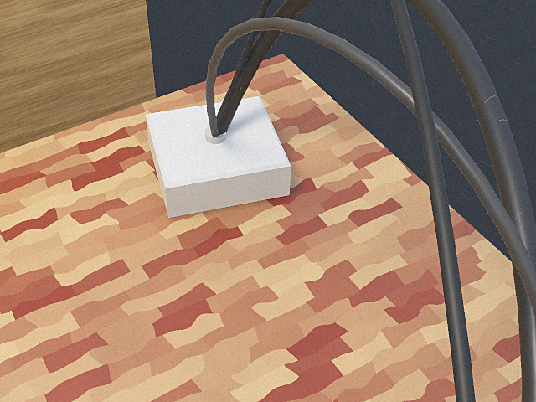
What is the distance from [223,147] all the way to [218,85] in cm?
10.9

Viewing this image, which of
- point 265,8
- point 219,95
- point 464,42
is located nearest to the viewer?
point 464,42

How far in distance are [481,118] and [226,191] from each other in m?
0.220

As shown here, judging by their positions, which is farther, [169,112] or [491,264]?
[169,112]

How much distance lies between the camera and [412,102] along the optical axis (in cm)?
23.8

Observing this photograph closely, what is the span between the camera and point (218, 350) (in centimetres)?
41.8

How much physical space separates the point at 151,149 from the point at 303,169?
0.341 ft

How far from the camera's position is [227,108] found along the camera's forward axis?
1.587ft

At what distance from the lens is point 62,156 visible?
525 mm

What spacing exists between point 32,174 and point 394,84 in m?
0.335

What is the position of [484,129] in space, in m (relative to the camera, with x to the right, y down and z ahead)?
(0.081, -0.027, 0.290)

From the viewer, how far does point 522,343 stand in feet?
0.832

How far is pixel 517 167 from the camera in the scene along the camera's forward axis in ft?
0.908

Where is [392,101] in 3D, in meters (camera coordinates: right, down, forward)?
(0.316, -0.252, 1.961)

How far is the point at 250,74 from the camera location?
18.62 inches

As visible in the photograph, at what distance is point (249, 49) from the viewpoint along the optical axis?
0.461m

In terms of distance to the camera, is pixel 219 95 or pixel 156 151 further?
pixel 219 95

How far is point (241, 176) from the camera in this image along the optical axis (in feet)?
1.563

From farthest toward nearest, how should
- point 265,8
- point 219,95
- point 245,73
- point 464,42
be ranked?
point 219,95
point 245,73
point 265,8
point 464,42

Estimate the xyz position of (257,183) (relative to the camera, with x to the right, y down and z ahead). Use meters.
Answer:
(-0.007, -0.011, 0.485)

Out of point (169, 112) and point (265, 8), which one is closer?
point (265, 8)

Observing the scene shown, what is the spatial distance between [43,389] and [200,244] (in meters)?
0.127

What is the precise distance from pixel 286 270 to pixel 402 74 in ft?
5.470
